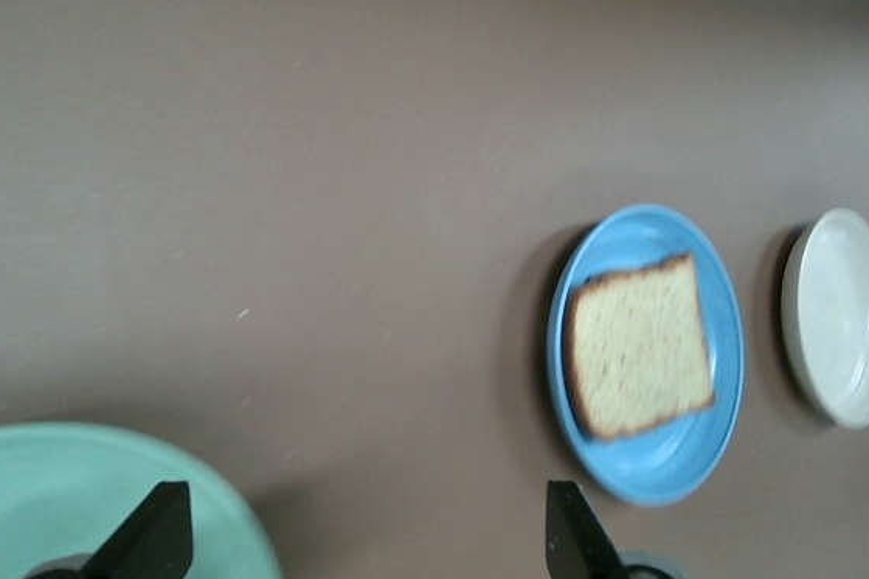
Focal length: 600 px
**From the jaws, how far left or right is the blue plate at column 654, row 468?
A) left: 179 mm
B) right: 179 mm**
B)

**Left or right of the gripper: the bread slice at column 637, row 348?
A) right
B) left**
A)

